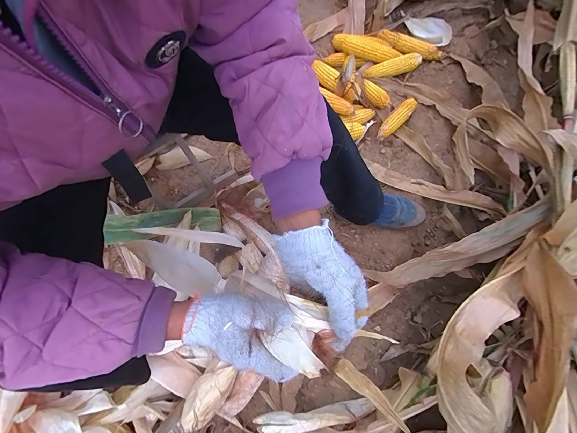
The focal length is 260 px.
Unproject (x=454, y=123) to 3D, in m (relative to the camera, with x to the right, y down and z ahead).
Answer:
(0.475, -0.268, 0.736)

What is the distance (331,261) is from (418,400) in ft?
1.454

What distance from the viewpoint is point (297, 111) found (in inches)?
9.92

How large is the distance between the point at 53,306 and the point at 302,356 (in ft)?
0.778

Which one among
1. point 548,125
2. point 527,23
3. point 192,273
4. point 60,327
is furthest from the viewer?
point 527,23

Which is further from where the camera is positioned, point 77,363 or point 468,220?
point 468,220

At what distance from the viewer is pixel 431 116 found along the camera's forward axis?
29.91 inches

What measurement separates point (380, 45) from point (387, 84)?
135 mm

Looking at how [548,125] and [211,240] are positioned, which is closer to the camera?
[211,240]

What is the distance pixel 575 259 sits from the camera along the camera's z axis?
1.266 feet

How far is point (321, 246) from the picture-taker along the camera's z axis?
25.0cm

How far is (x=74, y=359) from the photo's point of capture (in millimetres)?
234

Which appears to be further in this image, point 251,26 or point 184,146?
point 184,146

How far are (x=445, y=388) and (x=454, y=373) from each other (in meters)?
0.027

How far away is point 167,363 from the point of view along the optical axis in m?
0.607

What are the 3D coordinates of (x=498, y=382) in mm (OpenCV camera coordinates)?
(367, 290, 448)

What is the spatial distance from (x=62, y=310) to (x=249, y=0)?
1.086 feet

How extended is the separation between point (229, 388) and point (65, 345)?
0.424m

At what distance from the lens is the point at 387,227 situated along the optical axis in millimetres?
670

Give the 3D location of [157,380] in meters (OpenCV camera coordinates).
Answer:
(-0.305, 0.380, 0.597)

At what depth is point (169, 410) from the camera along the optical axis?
23.36 inches

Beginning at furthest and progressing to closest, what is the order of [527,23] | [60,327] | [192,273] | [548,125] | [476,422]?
[527,23] > [548,125] > [192,273] > [476,422] > [60,327]

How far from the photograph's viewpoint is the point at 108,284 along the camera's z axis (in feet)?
0.880
